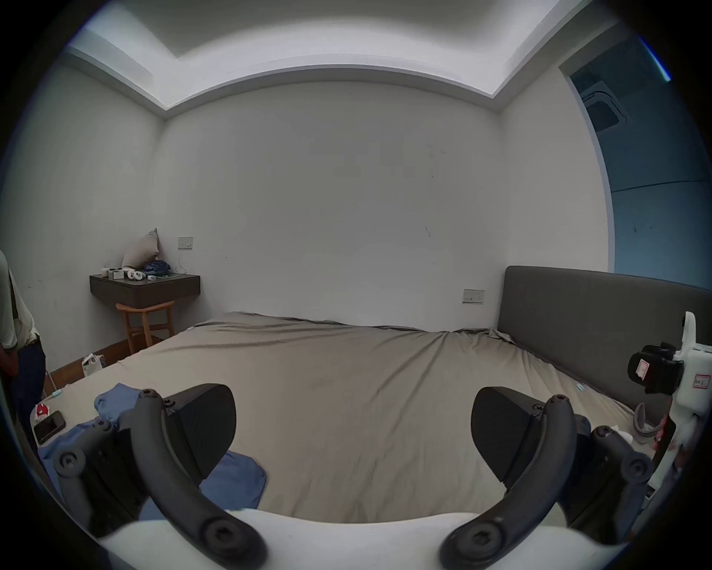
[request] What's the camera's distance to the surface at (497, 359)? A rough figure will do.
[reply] 883 millimetres.
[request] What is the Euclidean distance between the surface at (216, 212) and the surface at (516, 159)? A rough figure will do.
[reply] 2304 millimetres.
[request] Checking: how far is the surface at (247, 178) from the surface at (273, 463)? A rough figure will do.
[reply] 1587 millimetres.
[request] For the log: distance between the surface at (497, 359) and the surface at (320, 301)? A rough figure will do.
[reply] 1094 millimetres.
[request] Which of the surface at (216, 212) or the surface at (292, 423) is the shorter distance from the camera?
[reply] The surface at (292, 423).
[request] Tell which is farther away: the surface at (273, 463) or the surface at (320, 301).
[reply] The surface at (320, 301).
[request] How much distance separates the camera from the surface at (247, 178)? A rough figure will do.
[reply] 1249 millimetres.
